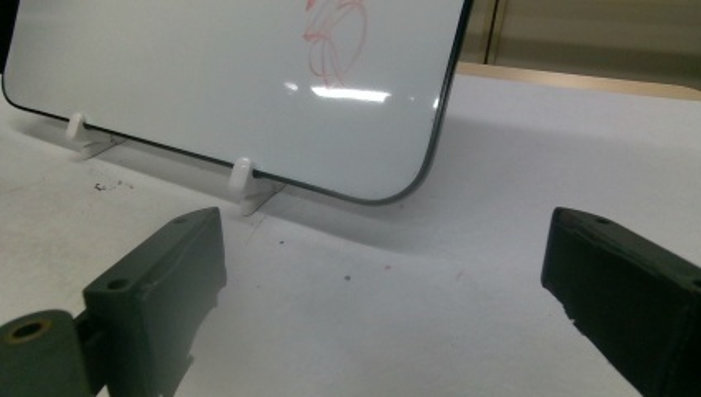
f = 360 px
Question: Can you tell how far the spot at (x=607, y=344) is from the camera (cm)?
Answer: It's 7.7 cm away.

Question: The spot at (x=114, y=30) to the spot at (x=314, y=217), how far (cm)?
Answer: Straight line: 21.3 cm.

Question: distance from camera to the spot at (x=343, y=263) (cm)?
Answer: The camera is 19.1 cm from the spot at (x=343, y=263).

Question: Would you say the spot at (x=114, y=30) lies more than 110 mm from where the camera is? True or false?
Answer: true

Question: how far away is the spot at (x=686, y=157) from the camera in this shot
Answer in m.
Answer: Maybe 0.249 m.

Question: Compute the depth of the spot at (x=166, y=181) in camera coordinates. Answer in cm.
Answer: The spot at (x=166, y=181) sits about 25.8 cm away.

